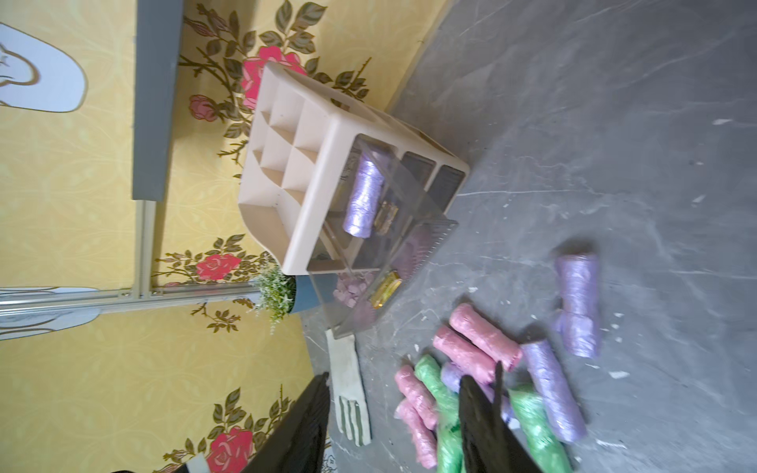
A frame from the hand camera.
- the purple roll at (564,412) target offset from fingertips: 201 mm to the right, then 215 mm down, then 128 mm forward
- jaw tips to the green roll at (548,450) forward along the gripper's axis: 115 mm
- jaw alignment to the green roll at (548,450): 189 mm to the right, then 262 mm down
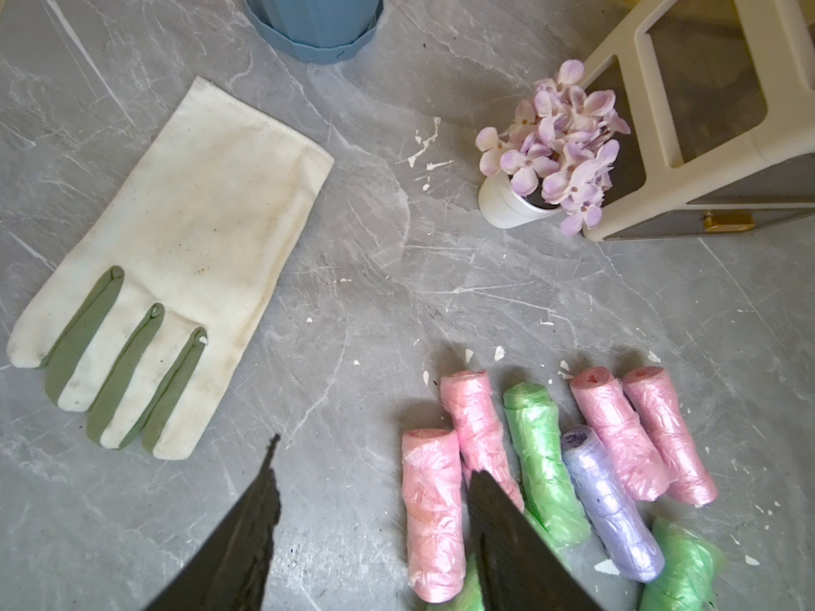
- the purple roll at (629,542) target offset from fingertips: 201 mm to the right, then 190 mm down, then 93 mm forward
- jaw tips to the pink roll at (466,389) forward along the gripper's axis: 136 mm
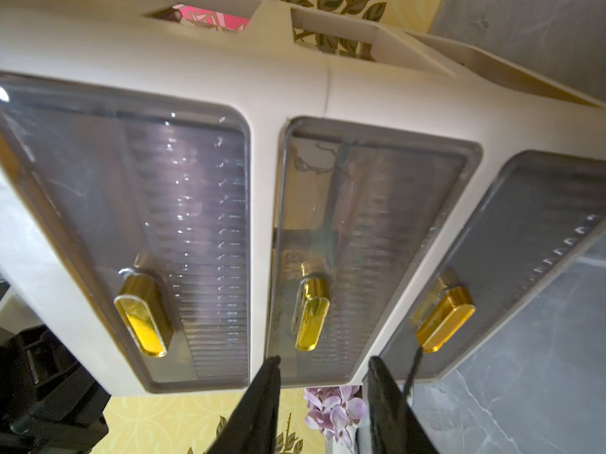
- the gold handle at (139,303) target offset from fingertips: 68 mm to the left, then 16 mm up, then 14 mm forward
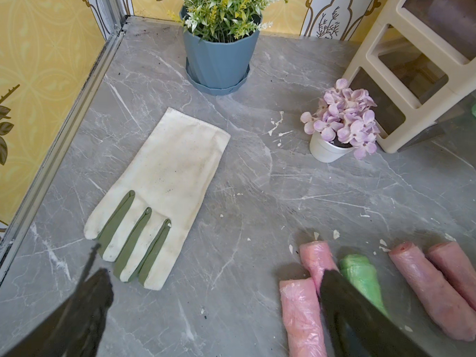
- the pink roll at (449,311) target offset from fingertips: 278 mm to the right, then 195 mm down, then 103 mm forward
